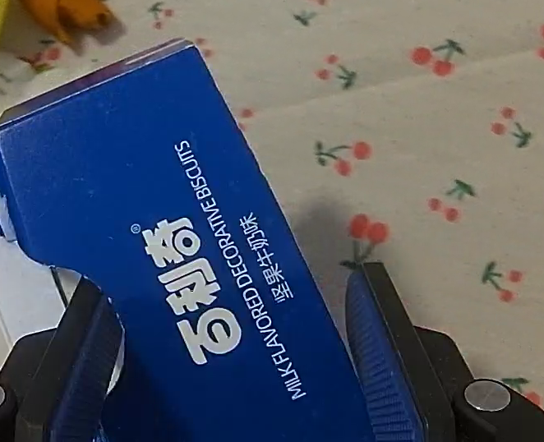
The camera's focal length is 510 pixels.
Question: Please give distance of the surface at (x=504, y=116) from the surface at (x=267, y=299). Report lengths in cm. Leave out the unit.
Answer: 11.3

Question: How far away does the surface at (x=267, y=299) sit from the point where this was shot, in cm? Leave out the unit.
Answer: 10.9

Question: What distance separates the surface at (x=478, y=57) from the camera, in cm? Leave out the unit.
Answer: 18.3

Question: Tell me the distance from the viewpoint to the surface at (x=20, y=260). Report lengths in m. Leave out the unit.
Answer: 0.111

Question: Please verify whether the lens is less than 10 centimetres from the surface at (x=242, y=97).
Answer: No

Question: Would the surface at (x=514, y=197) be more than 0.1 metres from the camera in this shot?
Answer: Yes

